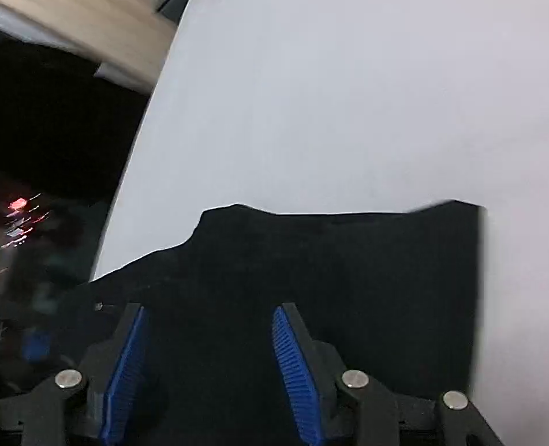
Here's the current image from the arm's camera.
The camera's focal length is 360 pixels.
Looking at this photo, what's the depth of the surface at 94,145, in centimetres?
112.0 cm
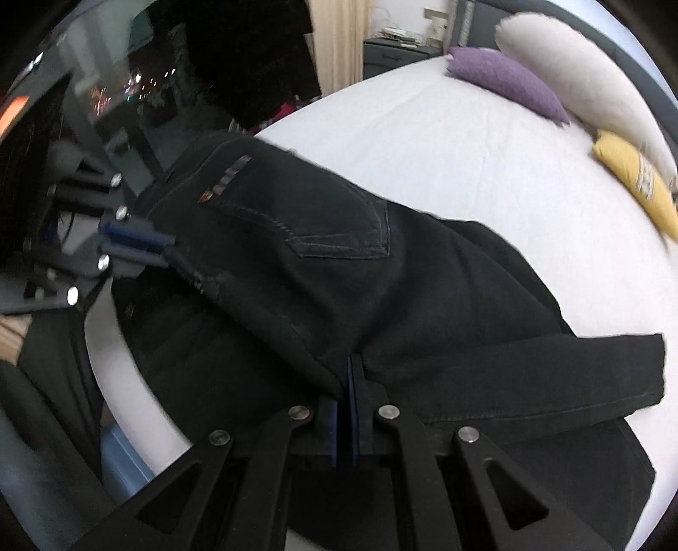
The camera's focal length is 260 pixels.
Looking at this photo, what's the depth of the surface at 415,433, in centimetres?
7.1 cm
